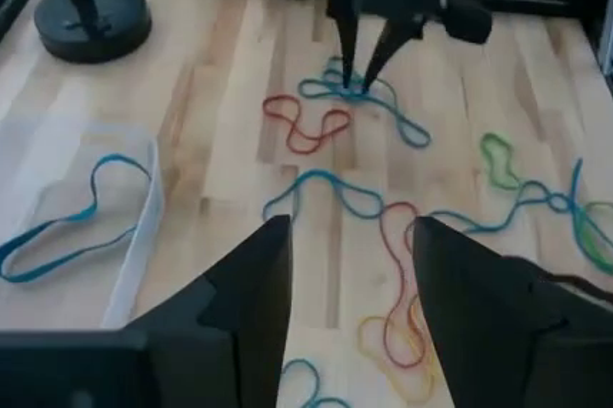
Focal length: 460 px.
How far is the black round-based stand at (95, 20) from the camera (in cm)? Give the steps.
Real span ~ 11.9 cm
Endpoints: (41, 37), (146, 5)
Span in the image = sqrt((146 - 41)**2 + (37 - 5)**2) = 110 px
Depth = focal length * real span / span in the image = 460 * 11.9 / 110 = 49.8 cm
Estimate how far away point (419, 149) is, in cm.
47.7
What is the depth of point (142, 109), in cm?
48.6
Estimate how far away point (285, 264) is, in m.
0.090
